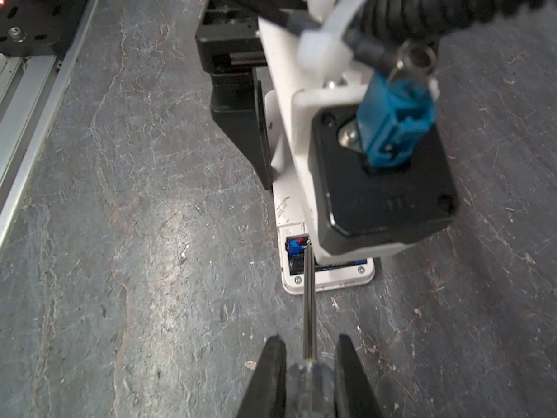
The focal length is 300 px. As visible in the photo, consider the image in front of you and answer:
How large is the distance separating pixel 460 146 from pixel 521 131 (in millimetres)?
51

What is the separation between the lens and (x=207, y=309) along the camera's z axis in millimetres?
188

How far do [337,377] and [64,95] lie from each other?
296mm

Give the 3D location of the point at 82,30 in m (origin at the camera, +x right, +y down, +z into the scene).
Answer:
(-0.183, -0.158, 0.297)

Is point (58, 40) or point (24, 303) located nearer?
point (24, 303)

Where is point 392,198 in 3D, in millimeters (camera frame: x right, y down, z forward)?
(26, -2, 67)

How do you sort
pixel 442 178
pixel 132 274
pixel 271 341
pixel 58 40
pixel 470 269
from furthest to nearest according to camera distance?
pixel 58 40 > pixel 132 274 > pixel 470 269 > pixel 271 341 > pixel 442 178

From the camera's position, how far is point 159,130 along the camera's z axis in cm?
24.2

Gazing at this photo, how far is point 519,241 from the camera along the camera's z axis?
0.18 m

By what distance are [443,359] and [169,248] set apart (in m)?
0.17

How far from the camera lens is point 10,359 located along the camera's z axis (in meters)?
0.19

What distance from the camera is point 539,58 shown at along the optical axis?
234 millimetres

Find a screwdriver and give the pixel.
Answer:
(309, 399)

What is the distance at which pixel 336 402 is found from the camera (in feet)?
0.23

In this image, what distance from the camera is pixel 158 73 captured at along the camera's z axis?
0.27 meters

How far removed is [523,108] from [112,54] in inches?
13.86

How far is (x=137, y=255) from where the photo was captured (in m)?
0.21

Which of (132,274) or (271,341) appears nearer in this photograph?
(271,341)
